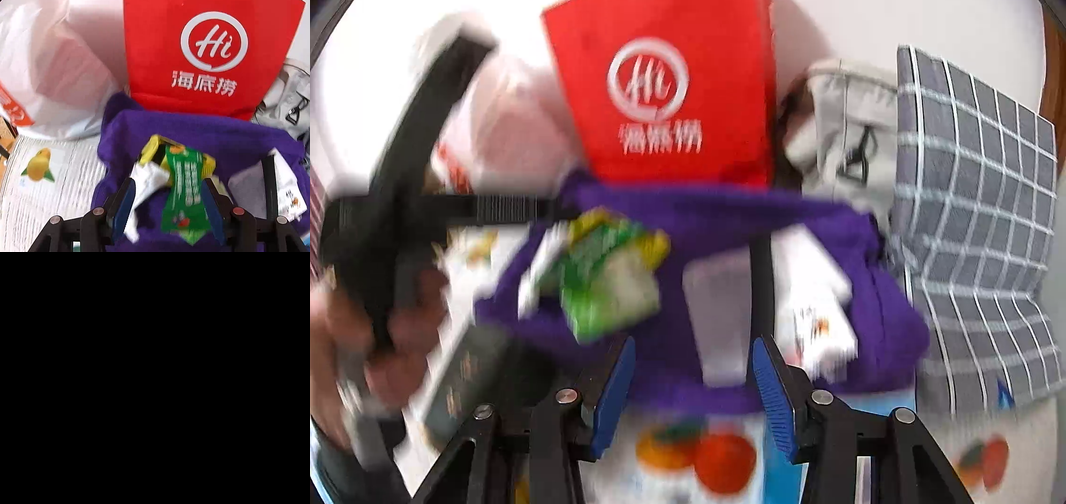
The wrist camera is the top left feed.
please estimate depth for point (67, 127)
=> 209 millimetres.
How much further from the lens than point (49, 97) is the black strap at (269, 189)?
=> 31 millimetres.
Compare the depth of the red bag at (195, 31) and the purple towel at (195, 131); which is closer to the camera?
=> The red bag.
